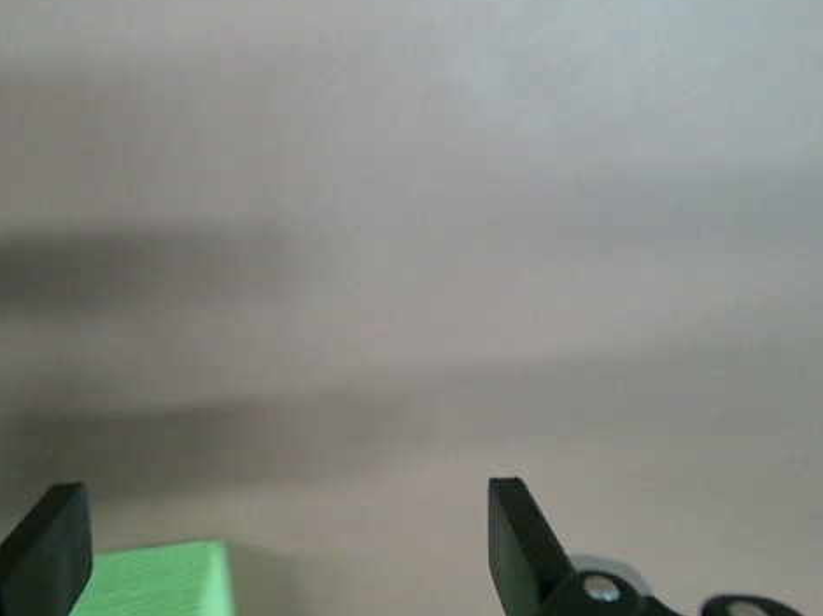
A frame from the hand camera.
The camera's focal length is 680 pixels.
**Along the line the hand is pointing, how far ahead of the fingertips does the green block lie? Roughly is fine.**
7 cm.

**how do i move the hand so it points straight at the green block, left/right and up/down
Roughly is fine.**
Left: 5 cm / down: 8 cm.

